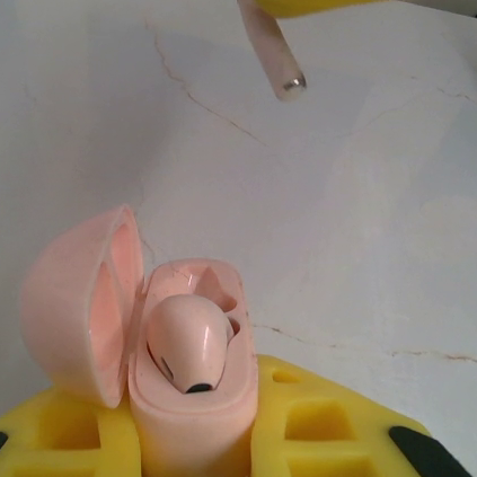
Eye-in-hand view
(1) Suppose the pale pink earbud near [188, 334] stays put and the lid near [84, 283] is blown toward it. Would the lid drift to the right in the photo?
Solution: yes
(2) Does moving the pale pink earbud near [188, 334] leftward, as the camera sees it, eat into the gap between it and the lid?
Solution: yes
